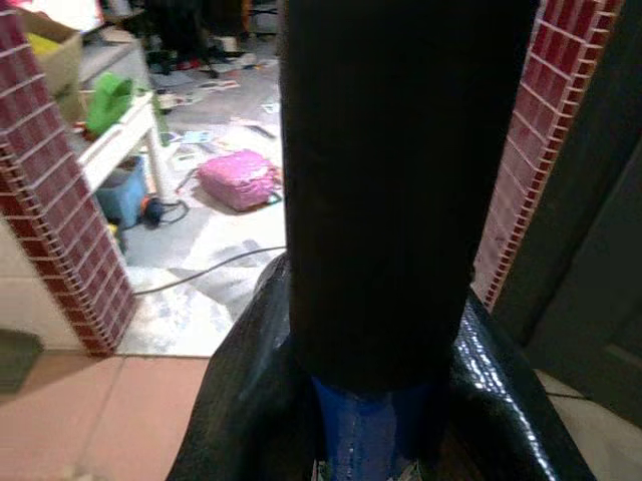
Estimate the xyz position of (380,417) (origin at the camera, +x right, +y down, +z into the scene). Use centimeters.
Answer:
(0.9, 2.7, 6.1)

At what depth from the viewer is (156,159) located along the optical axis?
4.325 feet

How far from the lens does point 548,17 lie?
63.1 cm

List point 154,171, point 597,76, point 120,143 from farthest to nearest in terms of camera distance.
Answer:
point 154,171, point 120,143, point 597,76

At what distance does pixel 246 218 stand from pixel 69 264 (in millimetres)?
647

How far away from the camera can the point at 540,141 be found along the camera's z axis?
67.1cm

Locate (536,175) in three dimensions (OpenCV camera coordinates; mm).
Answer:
(364, -100, 687)

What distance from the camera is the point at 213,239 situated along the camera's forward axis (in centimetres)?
131.0

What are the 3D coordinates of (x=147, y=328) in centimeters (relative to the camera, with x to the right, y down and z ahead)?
(-44.5, 24.0, 104.2)

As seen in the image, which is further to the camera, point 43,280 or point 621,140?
point 43,280

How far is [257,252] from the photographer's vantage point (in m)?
1.264

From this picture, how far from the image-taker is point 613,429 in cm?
84.6

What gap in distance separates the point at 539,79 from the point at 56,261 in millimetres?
923

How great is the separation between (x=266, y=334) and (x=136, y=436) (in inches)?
37.37

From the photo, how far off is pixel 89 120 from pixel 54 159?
491mm

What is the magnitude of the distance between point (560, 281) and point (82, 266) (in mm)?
971

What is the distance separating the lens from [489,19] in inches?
1.86

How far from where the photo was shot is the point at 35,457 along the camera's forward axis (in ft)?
2.665

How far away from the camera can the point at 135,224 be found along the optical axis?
136.6 centimetres

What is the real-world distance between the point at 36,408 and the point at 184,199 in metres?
0.797

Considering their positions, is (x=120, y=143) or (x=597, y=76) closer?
(x=597, y=76)

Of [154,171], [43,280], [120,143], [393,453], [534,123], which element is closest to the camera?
[393,453]

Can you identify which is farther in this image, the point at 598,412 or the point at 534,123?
the point at 598,412
